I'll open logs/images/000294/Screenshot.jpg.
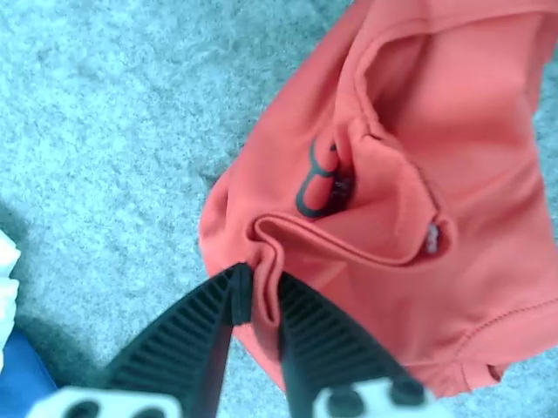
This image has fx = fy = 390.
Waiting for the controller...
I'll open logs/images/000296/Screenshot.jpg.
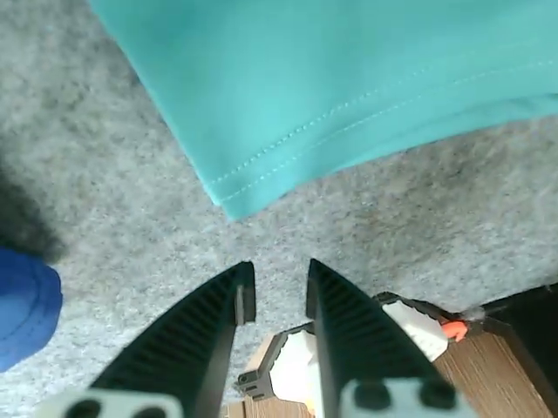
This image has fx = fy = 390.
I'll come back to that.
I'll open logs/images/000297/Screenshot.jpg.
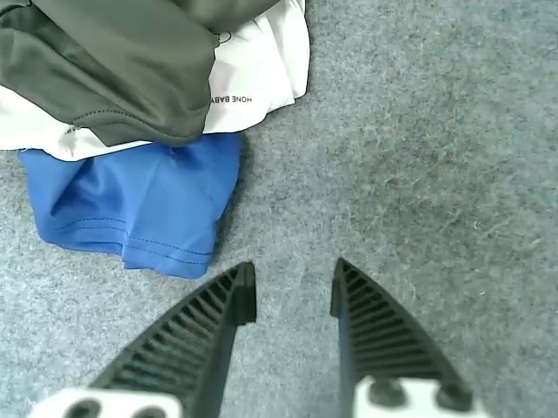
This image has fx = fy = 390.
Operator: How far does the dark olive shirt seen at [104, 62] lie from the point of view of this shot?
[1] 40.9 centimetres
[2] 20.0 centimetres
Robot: [2] 20.0 centimetres
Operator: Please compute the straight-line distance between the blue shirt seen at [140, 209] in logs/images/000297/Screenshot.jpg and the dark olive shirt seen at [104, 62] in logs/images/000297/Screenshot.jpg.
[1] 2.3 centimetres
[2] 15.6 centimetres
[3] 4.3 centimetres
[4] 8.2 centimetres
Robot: [4] 8.2 centimetres
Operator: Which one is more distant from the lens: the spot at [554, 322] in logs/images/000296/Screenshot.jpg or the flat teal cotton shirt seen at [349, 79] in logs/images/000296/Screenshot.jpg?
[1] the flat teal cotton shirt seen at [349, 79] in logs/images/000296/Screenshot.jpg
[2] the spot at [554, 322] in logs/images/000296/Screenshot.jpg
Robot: [2] the spot at [554, 322] in logs/images/000296/Screenshot.jpg
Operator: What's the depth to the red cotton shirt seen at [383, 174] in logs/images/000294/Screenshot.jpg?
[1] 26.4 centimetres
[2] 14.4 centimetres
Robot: [2] 14.4 centimetres
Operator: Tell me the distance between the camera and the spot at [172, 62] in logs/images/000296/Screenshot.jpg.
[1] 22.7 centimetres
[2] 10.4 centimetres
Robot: [2] 10.4 centimetres
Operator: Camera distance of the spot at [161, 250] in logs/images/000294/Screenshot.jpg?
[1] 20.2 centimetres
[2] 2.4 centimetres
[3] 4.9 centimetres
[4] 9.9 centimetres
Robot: [1] 20.2 centimetres
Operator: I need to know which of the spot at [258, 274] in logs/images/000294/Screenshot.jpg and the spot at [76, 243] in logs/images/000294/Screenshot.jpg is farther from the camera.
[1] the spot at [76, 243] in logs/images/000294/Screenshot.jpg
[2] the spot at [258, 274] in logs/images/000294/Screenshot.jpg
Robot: [1] the spot at [76, 243] in logs/images/000294/Screenshot.jpg
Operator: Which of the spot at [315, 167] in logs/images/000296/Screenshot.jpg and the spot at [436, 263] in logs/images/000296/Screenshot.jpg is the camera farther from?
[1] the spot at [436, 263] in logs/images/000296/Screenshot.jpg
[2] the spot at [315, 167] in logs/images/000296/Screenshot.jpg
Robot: [1] the spot at [436, 263] in logs/images/000296/Screenshot.jpg
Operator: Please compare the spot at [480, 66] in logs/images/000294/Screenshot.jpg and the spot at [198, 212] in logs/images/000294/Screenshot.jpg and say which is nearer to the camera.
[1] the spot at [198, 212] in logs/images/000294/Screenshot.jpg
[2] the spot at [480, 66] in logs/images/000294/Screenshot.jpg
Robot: [2] the spot at [480, 66] in logs/images/000294/Screenshot.jpg
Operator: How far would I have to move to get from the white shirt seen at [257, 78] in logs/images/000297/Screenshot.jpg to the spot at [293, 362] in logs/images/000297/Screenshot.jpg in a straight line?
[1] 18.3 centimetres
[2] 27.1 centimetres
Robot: [1] 18.3 centimetres
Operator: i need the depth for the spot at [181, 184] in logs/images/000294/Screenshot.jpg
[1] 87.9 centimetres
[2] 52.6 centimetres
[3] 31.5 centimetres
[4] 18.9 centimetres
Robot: [4] 18.9 centimetres
